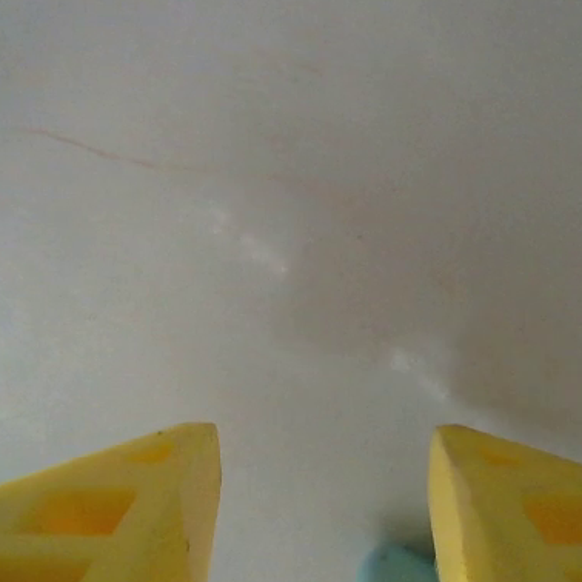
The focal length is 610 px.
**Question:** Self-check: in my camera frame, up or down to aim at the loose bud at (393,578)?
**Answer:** down

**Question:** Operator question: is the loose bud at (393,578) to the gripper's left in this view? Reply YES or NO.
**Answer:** NO

